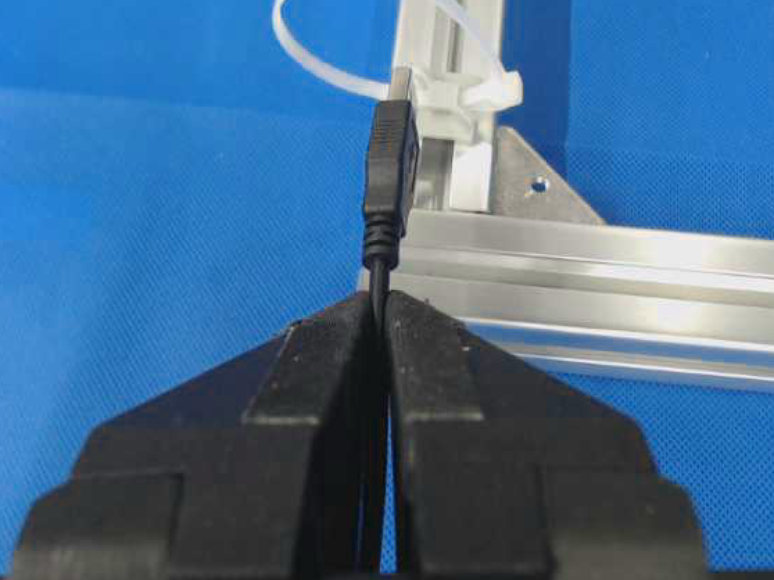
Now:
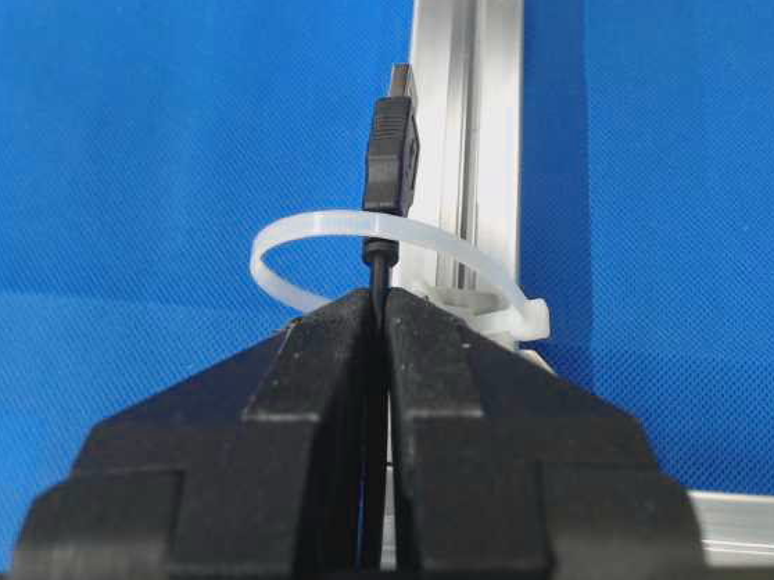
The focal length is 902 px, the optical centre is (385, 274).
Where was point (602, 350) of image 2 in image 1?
[575, 148]
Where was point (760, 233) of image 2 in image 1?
[719, 59]
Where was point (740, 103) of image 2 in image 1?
out of view
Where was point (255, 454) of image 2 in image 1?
on the gripper
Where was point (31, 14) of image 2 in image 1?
out of view
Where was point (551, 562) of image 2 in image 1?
on the gripper
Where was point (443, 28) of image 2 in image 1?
out of view
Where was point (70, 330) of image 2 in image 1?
[119, 126]
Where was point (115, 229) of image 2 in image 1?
[158, 48]
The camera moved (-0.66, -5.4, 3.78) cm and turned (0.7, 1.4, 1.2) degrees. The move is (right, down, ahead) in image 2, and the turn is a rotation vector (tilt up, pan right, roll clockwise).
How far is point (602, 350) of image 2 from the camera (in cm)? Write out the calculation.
Same point in image 1: (575, 148)
Lens distortion: small
Corrected for the turn = (575, 148) rotated by (-0.7, -1.4, -1.2) degrees = (549, 156)
Disparity in y = 156 - 350 = -194 px
Pixels from centre = 156 - 274 = -118 px
Depth = (focal length * move down - pixels from centre * move ahead) / disparity = (902 * (-5.4) - (-118) * 3.78) / (-194) = (-4870.8 - (-446.04)) / (-194) = -4424.76 / (-194) = 22.8 cm
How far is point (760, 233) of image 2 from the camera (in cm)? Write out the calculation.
Same point in image 1: (719, 59)
Lens distortion: small
Corrected for the turn = (719, 59) rotated by (-0.7, -1.4, -1.2) degrees = (689, 66)
Disparity in y = 66 - 233 = -167 px
Pixels from centre = 66 - 274 = -208 px
Depth = (focal length * move down - pixels from centre * move ahead) / disparity = (902 * (-5.4) - (-208) * 3.78) / (-167) = (-4870.8 - (-786.24)) / (-167) = -4084.56 / (-167) = 24.5 cm
